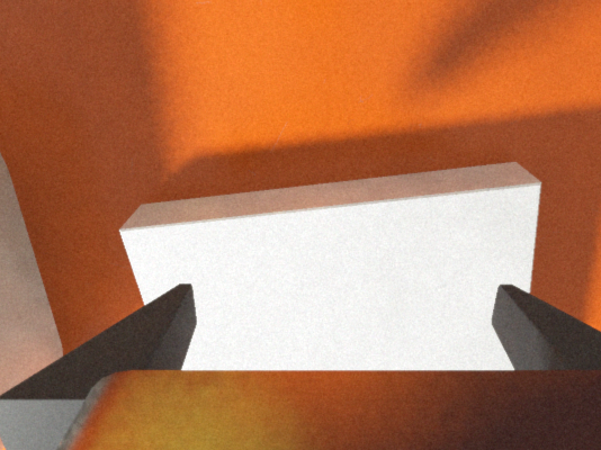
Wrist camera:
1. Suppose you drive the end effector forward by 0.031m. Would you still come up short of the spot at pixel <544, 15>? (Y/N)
Y
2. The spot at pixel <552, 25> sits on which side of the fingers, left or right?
Right
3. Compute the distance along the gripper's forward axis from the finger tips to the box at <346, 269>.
Approx. 3.9cm
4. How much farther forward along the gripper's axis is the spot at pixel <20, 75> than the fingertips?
Approx. 6.9cm
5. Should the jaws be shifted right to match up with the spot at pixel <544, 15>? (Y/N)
Y
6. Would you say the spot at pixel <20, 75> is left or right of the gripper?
Left
